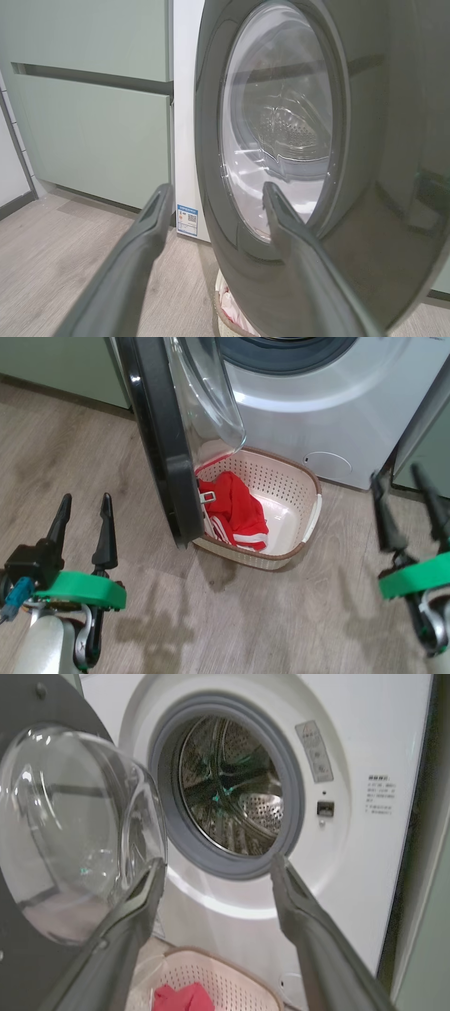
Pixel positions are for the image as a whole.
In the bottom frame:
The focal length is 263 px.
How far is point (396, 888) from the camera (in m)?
0.357
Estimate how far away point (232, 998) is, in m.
0.553
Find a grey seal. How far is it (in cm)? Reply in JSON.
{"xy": [165, 785], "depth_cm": 56.7}
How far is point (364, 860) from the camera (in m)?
0.346
